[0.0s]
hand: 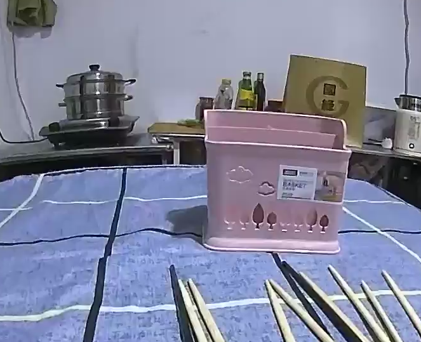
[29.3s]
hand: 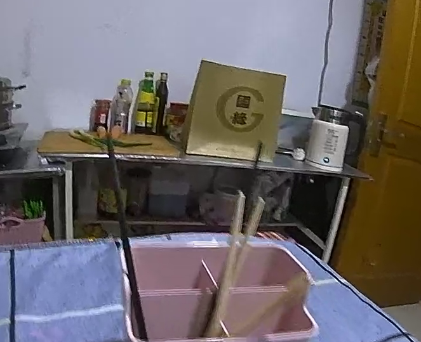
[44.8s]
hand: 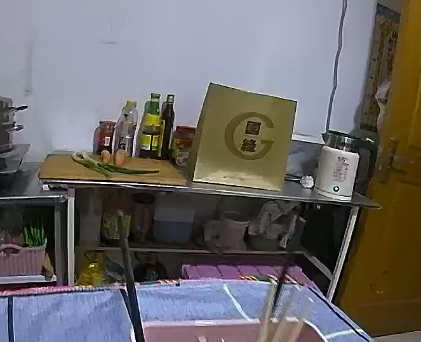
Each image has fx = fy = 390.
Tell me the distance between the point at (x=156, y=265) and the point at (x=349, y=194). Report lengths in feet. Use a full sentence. From the point at (x=156, y=265) to the point at (x=349, y=194) it is 2.7 feet.
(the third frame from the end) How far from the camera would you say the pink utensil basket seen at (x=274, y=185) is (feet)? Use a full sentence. The pink utensil basket seen at (x=274, y=185) sits 1.3 feet from the camera.
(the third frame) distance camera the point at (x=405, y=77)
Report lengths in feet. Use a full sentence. The point at (x=405, y=77) is at a depth of 4.7 feet.
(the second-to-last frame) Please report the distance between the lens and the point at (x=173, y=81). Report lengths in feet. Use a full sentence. The estimated depth of the point at (x=173, y=81) from the camera is 5.3 feet.
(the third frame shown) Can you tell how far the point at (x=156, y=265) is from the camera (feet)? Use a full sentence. The point at (x=156, y=265) is at a depth of 5.2 feet.
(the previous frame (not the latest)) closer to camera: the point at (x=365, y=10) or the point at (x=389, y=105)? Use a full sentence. Of the point at (x=365, y=10) and the point at (x=389, y=105), nearest the camera position is the point at (x=389, y=105).
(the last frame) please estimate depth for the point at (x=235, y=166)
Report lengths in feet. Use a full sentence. The camera sees the point at (x=235, y=166) at a depth of 4.1 feet.
